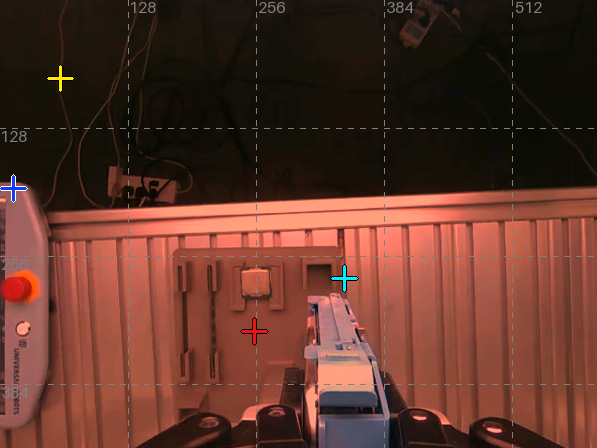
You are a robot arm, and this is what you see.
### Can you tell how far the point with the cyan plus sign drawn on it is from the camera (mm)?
495

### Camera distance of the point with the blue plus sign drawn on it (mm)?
463

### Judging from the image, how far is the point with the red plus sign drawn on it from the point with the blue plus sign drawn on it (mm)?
329

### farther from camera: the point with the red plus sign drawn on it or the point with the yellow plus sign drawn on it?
point with the yellow plus sign drawn on it

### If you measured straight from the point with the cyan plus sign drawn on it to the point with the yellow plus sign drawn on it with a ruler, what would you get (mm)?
1325

